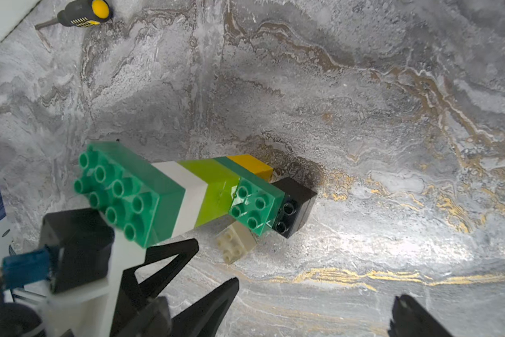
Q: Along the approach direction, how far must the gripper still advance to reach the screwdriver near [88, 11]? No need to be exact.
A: Around 28 centimeters forward.
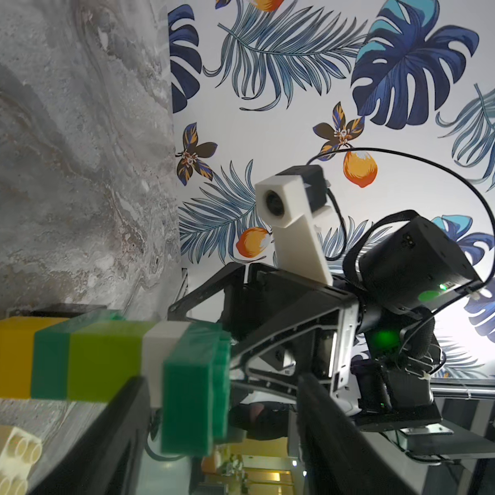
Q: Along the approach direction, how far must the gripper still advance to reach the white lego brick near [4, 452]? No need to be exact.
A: Around 2 centimeters forward.
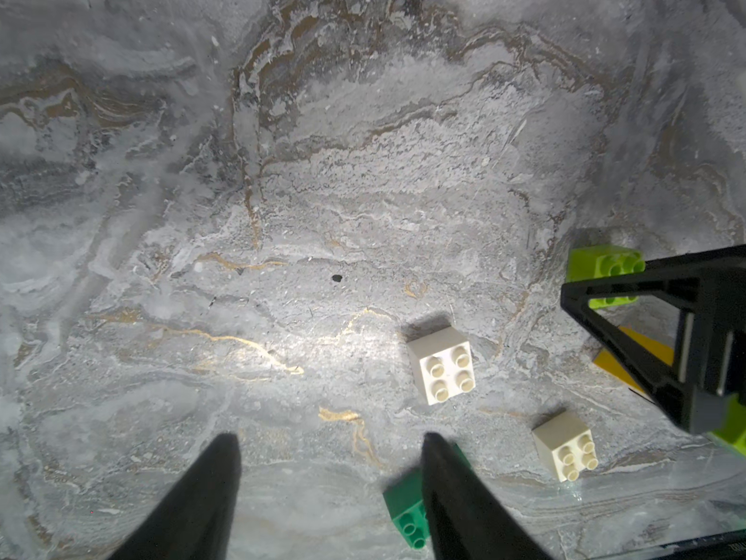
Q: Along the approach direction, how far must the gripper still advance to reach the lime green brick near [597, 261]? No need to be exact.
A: Around 11 centimeters forward.
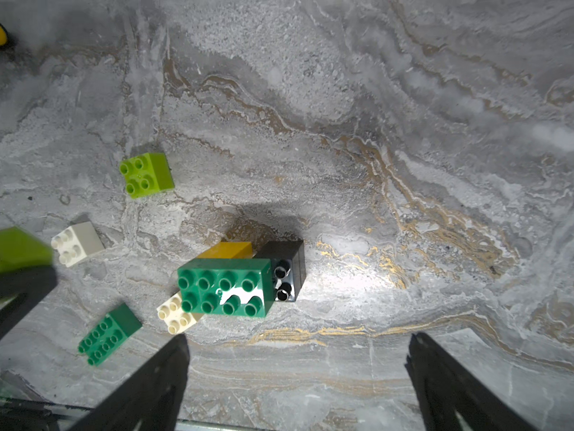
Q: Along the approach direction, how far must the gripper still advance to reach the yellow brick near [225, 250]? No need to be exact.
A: Around 10 centimeters forward.
